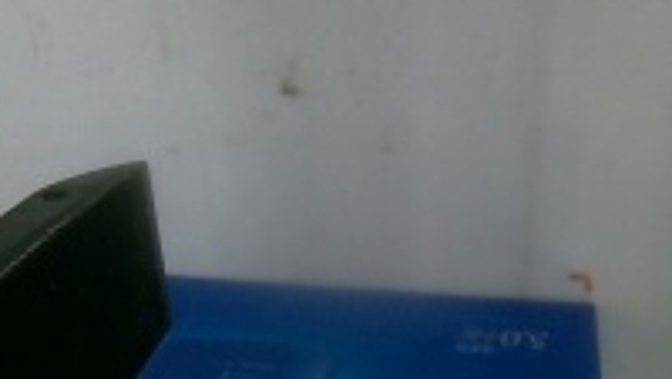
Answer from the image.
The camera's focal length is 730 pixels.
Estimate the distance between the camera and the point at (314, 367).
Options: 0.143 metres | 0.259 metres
0.259 metres
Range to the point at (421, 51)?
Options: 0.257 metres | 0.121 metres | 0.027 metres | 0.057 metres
0.257 metres
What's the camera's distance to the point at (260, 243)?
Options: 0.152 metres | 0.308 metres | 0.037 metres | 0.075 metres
0.308 metres
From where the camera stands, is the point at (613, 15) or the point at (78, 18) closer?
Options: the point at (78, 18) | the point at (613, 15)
the point at (613, 15)
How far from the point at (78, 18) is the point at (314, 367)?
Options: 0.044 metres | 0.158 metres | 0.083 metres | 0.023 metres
0.158 metres
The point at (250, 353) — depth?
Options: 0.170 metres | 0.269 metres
0.269 metres
